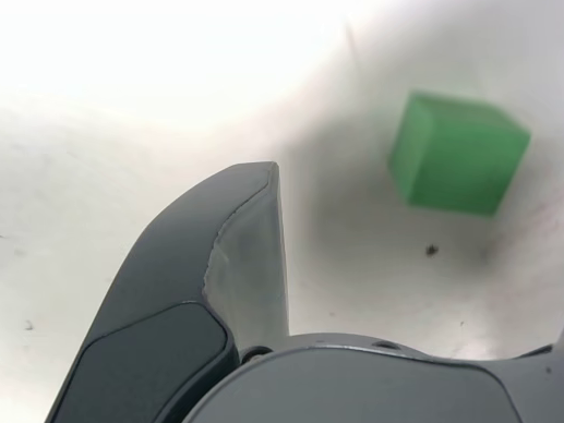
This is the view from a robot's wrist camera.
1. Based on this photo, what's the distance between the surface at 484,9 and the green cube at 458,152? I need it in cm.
6.3
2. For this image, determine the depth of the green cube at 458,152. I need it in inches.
6.9
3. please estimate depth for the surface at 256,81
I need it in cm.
19.6
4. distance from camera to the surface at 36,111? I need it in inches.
8.0
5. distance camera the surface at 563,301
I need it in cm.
26.6
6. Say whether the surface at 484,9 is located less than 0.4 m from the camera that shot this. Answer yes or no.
yes
